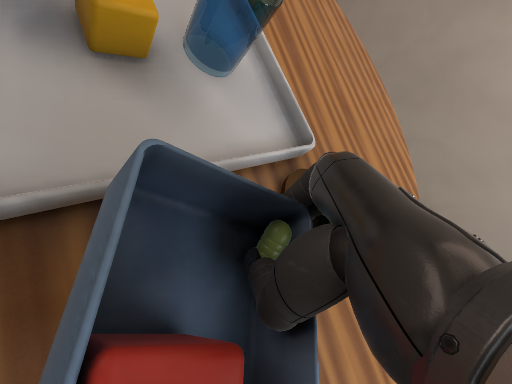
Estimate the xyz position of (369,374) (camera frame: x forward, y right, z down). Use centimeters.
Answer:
(26.8, 11.8, 19.0)

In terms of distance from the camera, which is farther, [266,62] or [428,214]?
[266,62]

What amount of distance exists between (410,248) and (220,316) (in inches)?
4.34

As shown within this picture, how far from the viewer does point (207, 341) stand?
0.094 metres

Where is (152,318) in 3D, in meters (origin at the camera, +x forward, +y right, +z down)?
(0.122, -0.049, 0.060)

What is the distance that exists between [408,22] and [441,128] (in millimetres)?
696

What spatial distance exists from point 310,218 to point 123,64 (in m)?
0.218

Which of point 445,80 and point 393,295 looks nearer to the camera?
point 393,295

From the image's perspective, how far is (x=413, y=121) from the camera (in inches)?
65.55

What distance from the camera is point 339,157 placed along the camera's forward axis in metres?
0.127

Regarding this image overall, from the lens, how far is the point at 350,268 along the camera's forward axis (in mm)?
83

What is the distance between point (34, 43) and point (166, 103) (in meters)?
0.101

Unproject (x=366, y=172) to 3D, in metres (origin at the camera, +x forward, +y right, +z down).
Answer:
(0.112, 0.048, -0.008)

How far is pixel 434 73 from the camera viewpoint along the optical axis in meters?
1.541

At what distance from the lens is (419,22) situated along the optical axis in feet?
5.118

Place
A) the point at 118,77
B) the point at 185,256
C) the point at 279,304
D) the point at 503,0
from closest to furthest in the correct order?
the point at 279,304 < the point at 185,256 < the point at 118,77 < the point at 503,0

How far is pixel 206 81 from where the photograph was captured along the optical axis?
0.931ft

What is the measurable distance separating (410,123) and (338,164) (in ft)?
6.193

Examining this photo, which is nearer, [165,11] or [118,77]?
[118,77]

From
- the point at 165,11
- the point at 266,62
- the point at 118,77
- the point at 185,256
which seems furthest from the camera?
the point at 266,62

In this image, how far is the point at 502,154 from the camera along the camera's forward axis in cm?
136.9

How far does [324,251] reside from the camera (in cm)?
9.4

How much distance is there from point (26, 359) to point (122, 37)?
0.767 ft
